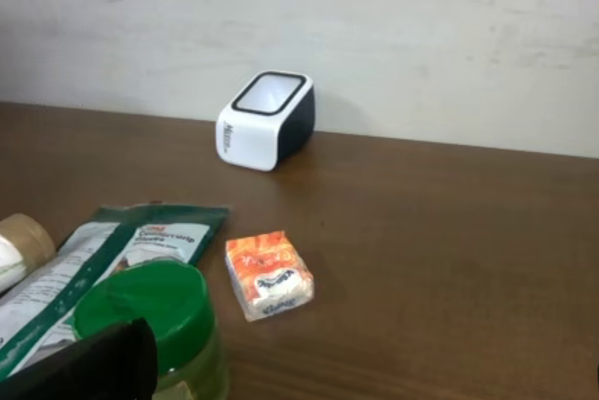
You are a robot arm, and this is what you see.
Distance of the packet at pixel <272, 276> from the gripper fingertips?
0.254 m.

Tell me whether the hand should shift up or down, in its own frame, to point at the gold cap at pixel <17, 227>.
Down.

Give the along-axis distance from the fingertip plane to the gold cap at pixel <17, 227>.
0.237 m.

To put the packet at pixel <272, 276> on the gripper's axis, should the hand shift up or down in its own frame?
Down.

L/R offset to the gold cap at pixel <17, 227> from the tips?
Left by 0.279 m.

